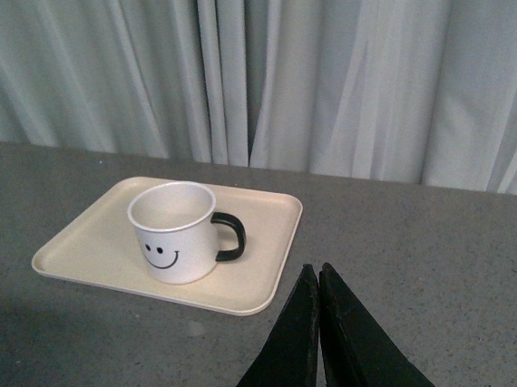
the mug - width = 0.098 meters.
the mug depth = 0.443 meters.
